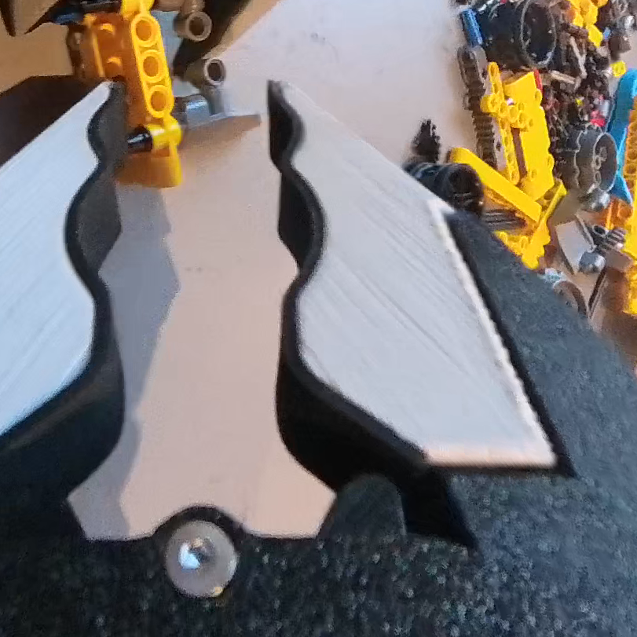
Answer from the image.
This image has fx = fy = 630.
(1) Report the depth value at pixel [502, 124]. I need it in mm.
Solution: 280 mm
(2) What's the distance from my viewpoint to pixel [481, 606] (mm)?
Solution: 59 mm
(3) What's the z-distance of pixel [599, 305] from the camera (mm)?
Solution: 390 mm
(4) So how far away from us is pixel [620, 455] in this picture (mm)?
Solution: 76 mm
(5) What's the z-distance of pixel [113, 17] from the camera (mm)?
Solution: 126 mm
